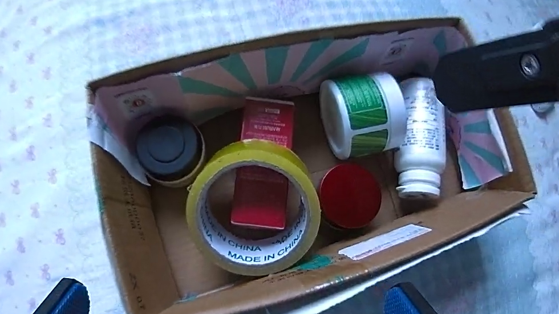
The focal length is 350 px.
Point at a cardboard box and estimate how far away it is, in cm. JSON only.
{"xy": [169, 286], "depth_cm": 26.5}
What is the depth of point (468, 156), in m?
0.282
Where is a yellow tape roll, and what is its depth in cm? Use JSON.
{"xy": [255, 257], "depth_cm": 26.3}
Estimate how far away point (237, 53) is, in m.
0.237
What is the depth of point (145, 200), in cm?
28.3
